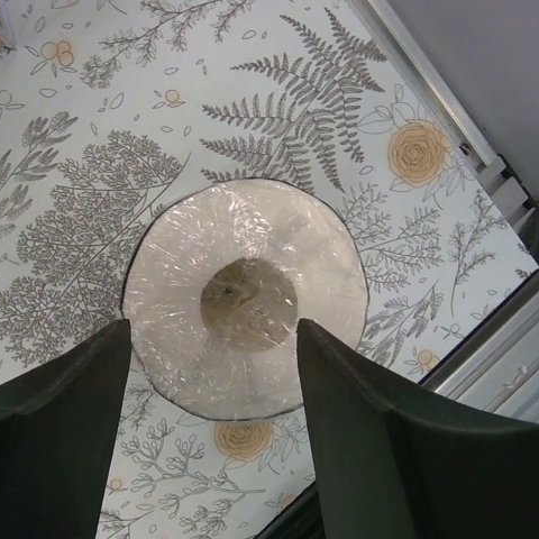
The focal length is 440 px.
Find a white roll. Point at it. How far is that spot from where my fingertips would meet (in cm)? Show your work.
Where the fingertips would meet: pixel (213, 331), depth ~ 14.9 cm
White roll: pixel (212, 326), depth ~ 17.2 cm
Ahead = object depth - fingertip depth = 17.2 - 14.9 = 2.3 cm
Right of the fingertips ~ 0.0 cm
Down from the fingertips ~ 0.1 cm
Total distance = sqrt(ahead**2 + right**2 + down**2) = sqrt(2.3**2 + 0.0**2 + 0.1**2) = 2.3 cm
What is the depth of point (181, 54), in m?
0.256
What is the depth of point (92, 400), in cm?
10.4
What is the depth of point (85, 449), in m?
0.100
